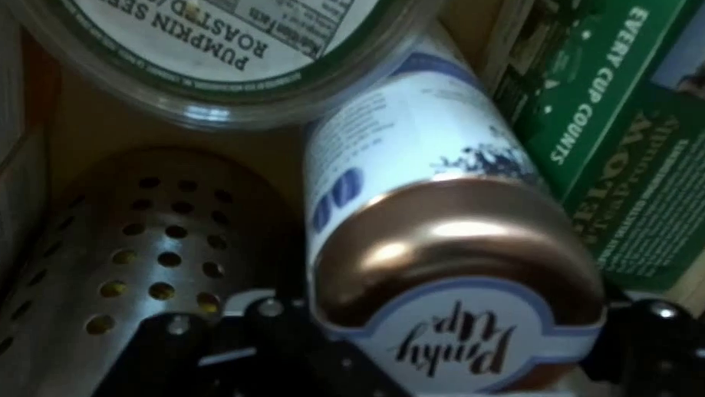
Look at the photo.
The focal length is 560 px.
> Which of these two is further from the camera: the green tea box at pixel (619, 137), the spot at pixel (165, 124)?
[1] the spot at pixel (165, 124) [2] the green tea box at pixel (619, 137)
[1] the spot at pixel (165, 124)
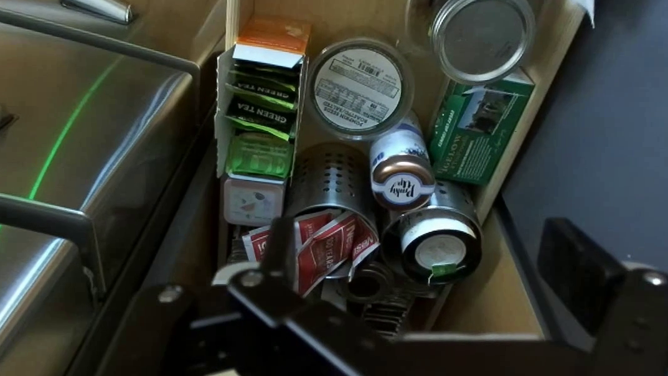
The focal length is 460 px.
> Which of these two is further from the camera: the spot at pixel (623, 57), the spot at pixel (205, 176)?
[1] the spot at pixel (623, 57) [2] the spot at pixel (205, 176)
[2] the spot at pixel (205, 176)
